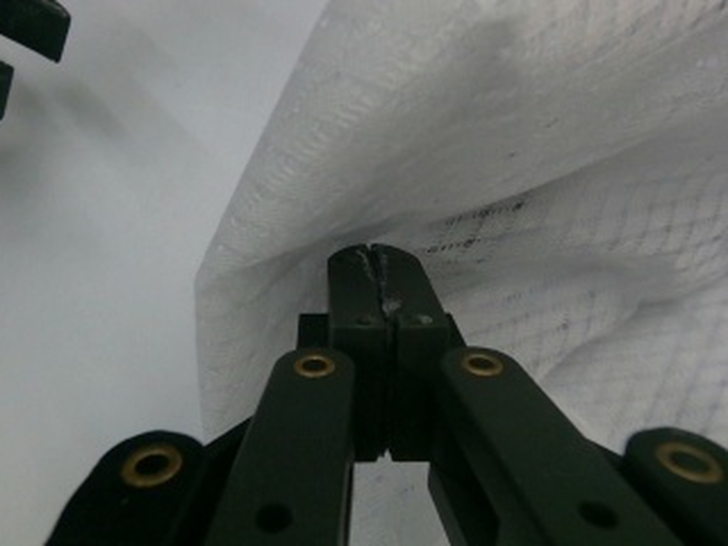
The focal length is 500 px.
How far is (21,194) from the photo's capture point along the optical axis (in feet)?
0.73

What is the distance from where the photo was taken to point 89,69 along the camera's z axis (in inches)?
10.48

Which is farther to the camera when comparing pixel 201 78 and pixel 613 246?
pixel 201 78

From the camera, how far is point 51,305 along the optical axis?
0.611ft

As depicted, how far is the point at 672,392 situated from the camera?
14.1cm

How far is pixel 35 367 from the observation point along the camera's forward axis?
0.568 feet

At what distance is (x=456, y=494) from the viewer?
0.07 metres

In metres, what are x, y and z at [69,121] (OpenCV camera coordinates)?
(-0.152, -0.078, 0.245)

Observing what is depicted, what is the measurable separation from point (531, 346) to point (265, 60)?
0.613 feet

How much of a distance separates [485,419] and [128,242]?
0.580 feet

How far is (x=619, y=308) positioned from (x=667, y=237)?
0.074 ft

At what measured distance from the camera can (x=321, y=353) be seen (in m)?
0.07

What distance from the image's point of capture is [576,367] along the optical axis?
143 mm

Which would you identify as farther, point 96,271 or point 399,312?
point 96,271

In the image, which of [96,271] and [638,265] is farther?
[96,271]

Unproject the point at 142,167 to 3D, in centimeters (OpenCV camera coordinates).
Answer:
(-10.0, -4.8, 21.7)

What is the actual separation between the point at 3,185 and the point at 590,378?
264mm

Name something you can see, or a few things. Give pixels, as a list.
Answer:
- fabric (567, 171)
